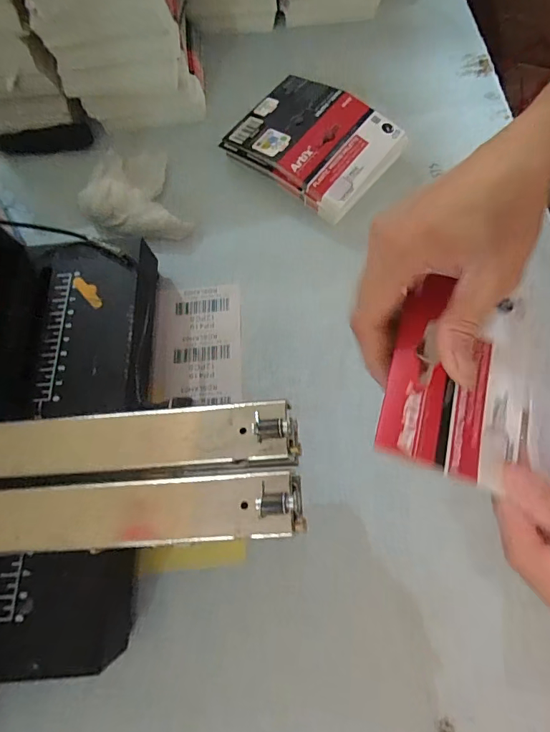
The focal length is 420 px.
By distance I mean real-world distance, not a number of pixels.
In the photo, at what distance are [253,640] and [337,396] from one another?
15.5 cm

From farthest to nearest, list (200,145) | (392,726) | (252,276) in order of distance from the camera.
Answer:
(200,145) → (252,276) → (392,726)

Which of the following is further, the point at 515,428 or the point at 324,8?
the point at 324,8

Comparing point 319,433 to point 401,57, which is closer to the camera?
point 319,433

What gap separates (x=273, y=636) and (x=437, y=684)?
0.317ft

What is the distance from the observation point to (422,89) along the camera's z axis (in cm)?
38.6

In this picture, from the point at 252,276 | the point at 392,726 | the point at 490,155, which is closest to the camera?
the point at 490,155

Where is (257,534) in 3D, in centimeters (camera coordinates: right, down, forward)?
(-0.6, 6.7, 18.5)

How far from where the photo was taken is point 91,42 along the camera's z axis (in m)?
0.318

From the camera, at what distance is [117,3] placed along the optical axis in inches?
11.77

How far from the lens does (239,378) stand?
323 mm

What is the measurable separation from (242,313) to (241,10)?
0.343 metres

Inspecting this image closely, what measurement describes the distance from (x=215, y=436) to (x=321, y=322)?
0.517 ft

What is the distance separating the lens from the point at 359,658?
272 mm

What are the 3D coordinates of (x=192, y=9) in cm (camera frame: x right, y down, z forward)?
(-8.6, -36.9, 39.4)

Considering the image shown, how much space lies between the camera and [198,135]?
395 mm

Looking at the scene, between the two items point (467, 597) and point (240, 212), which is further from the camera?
point (240, 212)

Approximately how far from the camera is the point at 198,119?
395 millimetres

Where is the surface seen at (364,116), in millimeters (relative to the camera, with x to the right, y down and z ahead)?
(78, -217, 335)

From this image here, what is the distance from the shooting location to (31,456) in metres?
0.211

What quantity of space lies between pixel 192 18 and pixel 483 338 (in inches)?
17.53

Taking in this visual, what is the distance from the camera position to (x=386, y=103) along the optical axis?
1.268ft

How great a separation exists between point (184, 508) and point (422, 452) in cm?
10.3
